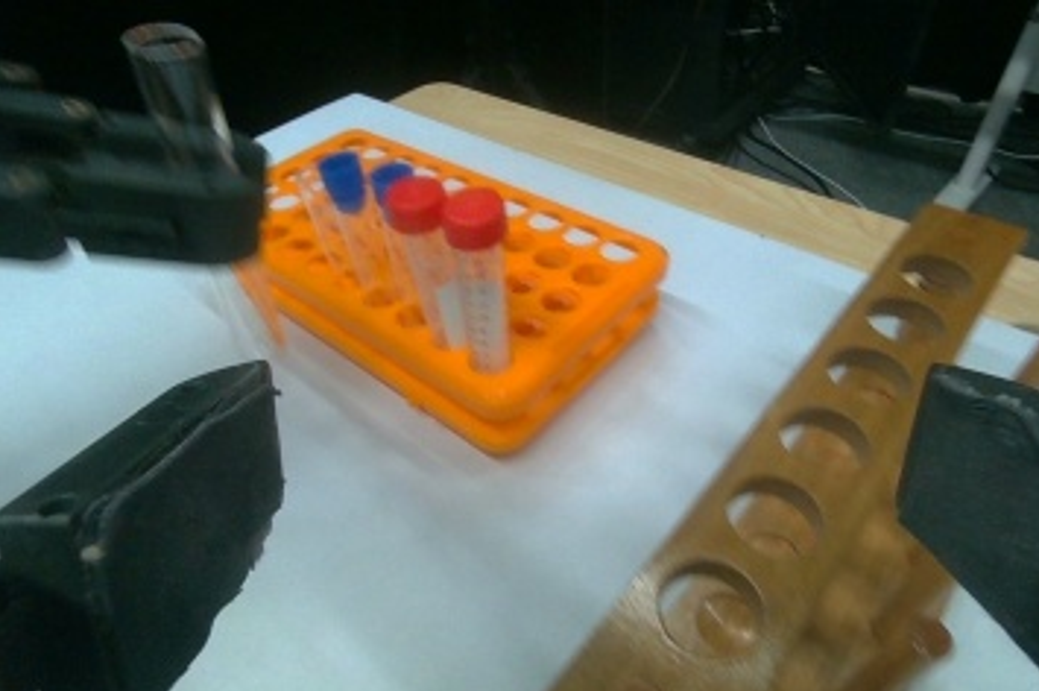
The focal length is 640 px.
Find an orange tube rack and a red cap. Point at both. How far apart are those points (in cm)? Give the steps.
Orange tube rack: pixel (586, 270), depth ≈ 29.5 cm
Red cap: pixel (475, 212), depth ≈ 20.0 cm
Difference across the image ≈ 4.5 cm
Depth difference = 29.5 - 20.0 = 9.5 cm
Straight-line distance = √(difference across the image² + depth difference²) = √(4.5² + 9.5²) = 10.5 cm
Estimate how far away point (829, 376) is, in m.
0.186
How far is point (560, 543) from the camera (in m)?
0.247
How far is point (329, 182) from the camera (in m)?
0.239
